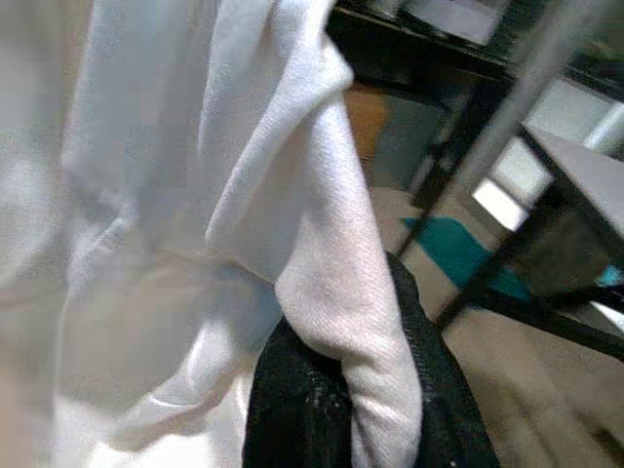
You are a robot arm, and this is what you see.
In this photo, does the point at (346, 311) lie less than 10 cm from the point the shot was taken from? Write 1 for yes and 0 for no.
1

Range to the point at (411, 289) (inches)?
Approximately 3.0 in.

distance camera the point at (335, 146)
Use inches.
The camera is 2.4 in from the point at (335, 146).

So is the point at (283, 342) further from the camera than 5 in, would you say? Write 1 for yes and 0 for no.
0

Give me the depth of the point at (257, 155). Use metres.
Approximately 0.067 m.

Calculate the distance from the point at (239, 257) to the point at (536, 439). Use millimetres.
It comes to 1056 mm.

